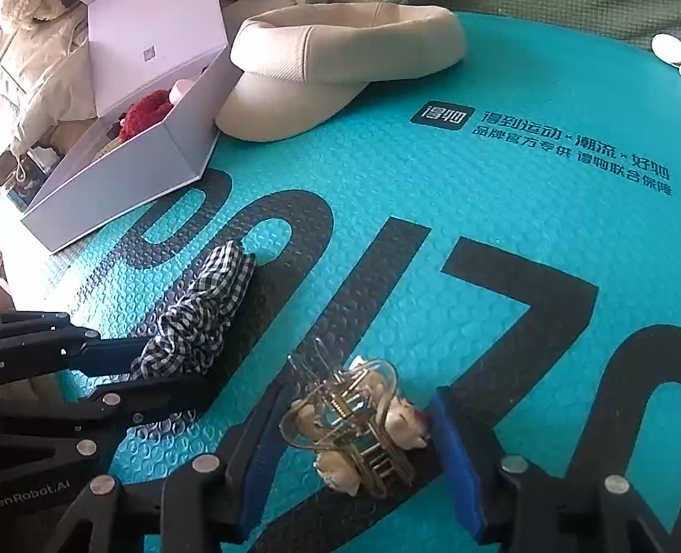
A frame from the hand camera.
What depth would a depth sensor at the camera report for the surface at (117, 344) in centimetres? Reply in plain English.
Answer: The distance between the camera and the surface at (117, 344) comes out to 14.4 cm.
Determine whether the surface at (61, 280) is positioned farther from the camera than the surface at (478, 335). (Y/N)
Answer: Y
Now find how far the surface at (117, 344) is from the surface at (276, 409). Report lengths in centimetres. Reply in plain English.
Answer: distance from the surface at (276, 409) to the surface at (117, 344) is roughly 9.3 cm
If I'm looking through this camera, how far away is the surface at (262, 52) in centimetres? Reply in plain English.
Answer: The distance from the camera to the surface at (262, 52) is 23.2 cm.
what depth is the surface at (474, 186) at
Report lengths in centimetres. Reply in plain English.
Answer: As far as I can tell, the surface at (474, 186) is 18.4 cm from the camera.
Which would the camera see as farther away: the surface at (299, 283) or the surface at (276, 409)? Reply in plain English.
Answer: Checking the surface at (299, 283) against the surface at (276, 409), the farther from the camera turns out to be the surface at (299, 283).
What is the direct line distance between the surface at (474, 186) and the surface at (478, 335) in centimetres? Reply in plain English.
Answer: From the surface at (474, 186) to the surface at (478, 335) it is 9.0 cm.
